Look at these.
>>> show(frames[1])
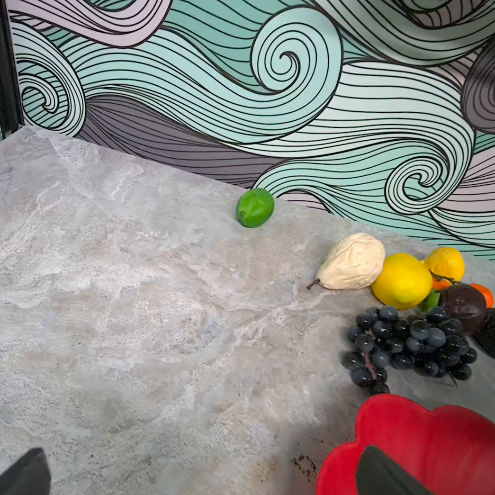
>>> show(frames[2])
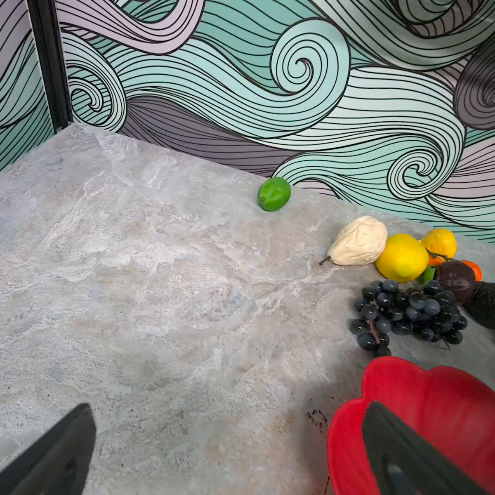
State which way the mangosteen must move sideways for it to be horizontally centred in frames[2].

Left

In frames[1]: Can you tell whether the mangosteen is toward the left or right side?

Right

